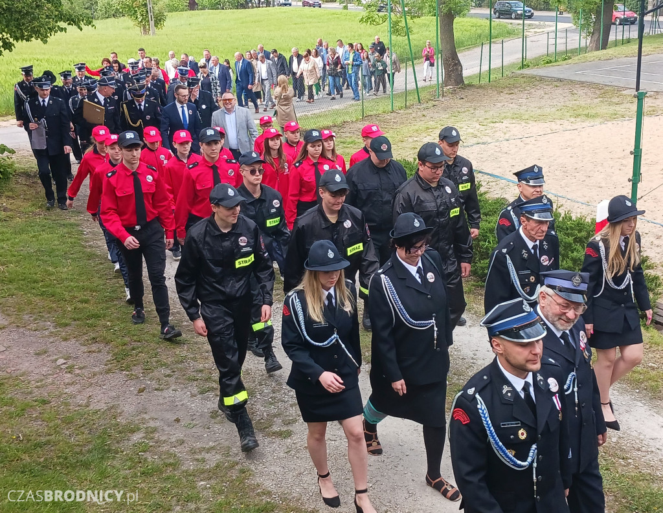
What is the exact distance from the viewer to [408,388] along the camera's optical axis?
519 centimetres

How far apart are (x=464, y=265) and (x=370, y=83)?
2109cm

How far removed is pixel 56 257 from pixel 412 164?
6.21m

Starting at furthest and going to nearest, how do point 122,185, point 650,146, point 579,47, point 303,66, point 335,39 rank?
1. point 335,39
2. point 579,47
3. point 303,66
4. point 650,146
5. point 122,185

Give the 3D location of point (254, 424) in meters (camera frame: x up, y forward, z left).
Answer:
(-1.50, 6.31, 0.69)

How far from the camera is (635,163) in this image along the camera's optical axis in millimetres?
8984

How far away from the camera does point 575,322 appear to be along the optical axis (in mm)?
4172

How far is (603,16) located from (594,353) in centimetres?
2991

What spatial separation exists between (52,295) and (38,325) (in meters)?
0.83

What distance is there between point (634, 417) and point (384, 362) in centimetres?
263

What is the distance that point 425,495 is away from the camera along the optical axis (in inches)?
206

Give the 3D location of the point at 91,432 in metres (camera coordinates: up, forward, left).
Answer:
(-1.53, 6.18, 2.09)

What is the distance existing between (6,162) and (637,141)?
1178 centimetres

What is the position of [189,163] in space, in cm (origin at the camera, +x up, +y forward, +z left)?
(112, 852, 171)

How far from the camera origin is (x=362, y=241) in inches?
266

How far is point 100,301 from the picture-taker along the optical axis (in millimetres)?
9062

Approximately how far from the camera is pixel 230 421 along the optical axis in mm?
6102

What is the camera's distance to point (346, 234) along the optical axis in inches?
259

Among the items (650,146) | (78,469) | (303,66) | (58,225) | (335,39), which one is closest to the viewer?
(78,469)

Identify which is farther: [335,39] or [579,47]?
[335,39]

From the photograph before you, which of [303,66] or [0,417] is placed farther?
[303,66]

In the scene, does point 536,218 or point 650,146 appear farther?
point 650,146

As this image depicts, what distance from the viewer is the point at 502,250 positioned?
5.77 metres
